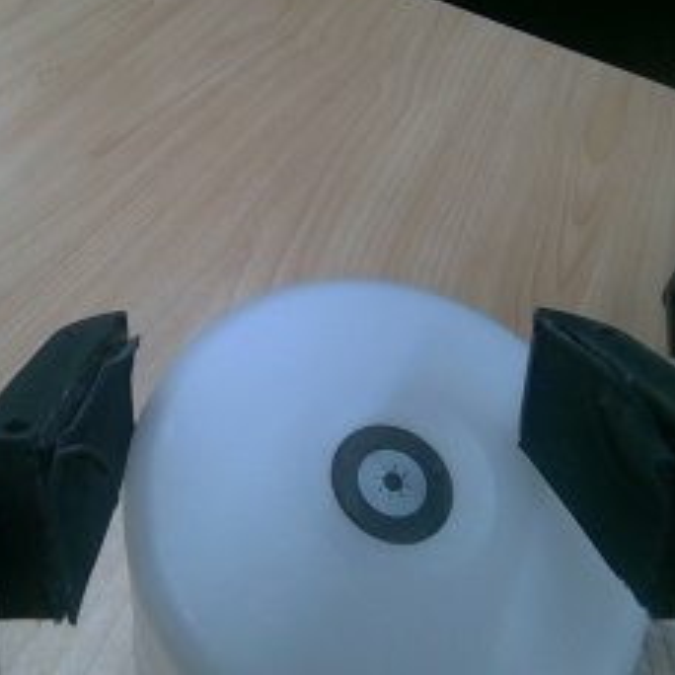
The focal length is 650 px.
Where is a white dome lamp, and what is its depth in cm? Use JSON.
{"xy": [359, 543], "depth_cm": 9.6}
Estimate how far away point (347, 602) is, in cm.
9.0
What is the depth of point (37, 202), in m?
0.286
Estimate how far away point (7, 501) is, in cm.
6.7
